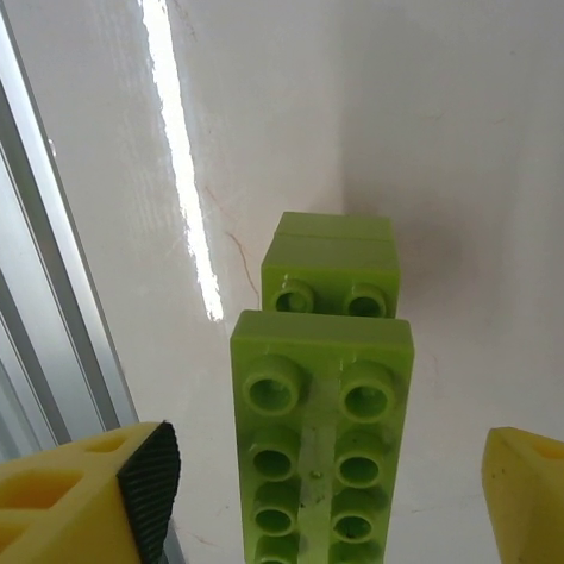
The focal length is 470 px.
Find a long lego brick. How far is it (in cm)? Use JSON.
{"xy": [323, 433], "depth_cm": 9.5}
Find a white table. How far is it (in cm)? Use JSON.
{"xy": [539, 171], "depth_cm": 16.6}
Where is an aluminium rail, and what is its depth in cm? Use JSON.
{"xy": [27, 302], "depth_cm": 20.8}
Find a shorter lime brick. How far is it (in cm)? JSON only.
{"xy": [331, 269], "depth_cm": 10.4}
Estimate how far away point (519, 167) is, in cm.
16.6
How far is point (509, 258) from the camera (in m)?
0.181
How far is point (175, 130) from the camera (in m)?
0.169
